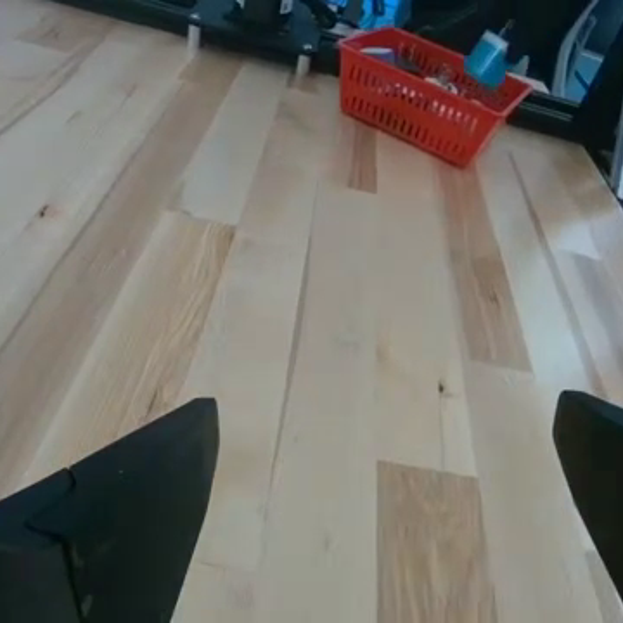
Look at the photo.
**What about the red basket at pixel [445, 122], within 20 centimeters of the jaw tips? (Y/N)**
N.

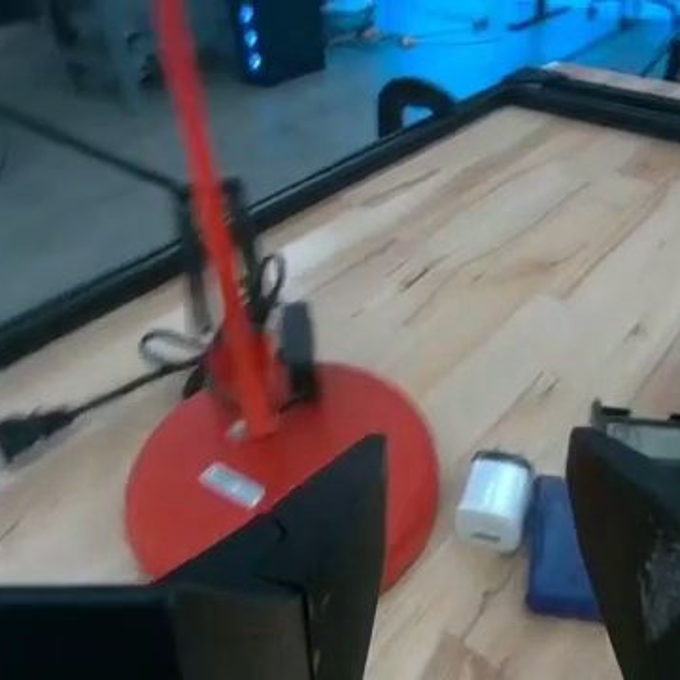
**What about the blue block, within 8.5 centimeters of the jaw tips? (Y/N)**
N.

